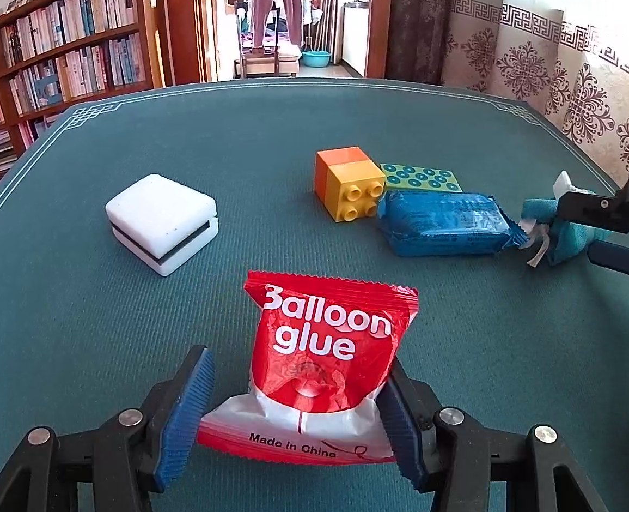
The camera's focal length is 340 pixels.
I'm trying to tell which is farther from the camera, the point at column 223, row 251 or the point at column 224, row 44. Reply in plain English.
My answer is the point at column 224, row 44.
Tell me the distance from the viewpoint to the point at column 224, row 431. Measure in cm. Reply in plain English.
It's 9.2cm away.
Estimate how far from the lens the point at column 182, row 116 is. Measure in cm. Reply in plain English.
That's 33.1cm.
